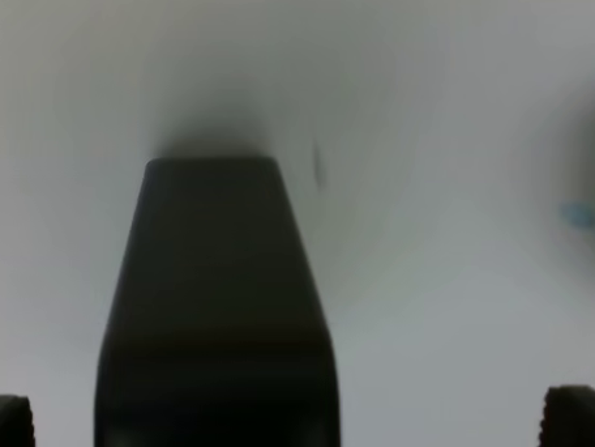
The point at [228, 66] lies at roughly 21 centimeters from the camera.
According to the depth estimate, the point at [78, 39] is 20 centimeters from the camera.
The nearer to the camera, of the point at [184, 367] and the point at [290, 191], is the point at [184, 367].
